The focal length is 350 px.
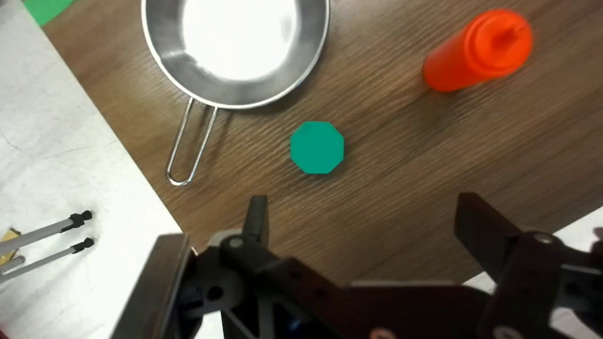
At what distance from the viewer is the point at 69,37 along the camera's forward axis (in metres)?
0.282

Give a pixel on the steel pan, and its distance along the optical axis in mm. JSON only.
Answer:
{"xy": [235, 49], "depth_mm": 278}

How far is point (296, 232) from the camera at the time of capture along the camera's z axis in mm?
297

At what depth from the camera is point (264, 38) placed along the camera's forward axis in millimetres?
276

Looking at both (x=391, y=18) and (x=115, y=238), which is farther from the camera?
(x=115, y=238)

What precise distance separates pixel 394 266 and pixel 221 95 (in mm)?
201

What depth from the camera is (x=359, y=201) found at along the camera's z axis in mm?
289

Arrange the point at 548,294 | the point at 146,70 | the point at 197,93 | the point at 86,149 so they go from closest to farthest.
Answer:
the point at 548,294 < the point at 197,93 < the point at 146,70 < the point at 86,149

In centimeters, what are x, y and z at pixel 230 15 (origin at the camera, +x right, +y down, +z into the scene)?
(-5.7, -12.3, 27.5)

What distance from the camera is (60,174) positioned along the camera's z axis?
100.3cm

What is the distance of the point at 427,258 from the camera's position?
0.294m

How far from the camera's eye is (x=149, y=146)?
29.3 centimetres

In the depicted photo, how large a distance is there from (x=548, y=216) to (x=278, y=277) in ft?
0.932

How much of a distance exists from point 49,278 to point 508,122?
1.261 meters

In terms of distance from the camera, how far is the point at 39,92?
3.198 feet

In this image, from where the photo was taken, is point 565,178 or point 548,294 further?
point 565,178

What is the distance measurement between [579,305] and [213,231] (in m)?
0.253

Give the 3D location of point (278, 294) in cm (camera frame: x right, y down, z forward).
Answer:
(-0.6, 3.1, 8.7)

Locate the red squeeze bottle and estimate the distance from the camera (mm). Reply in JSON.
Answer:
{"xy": [478, 52], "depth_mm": 180}
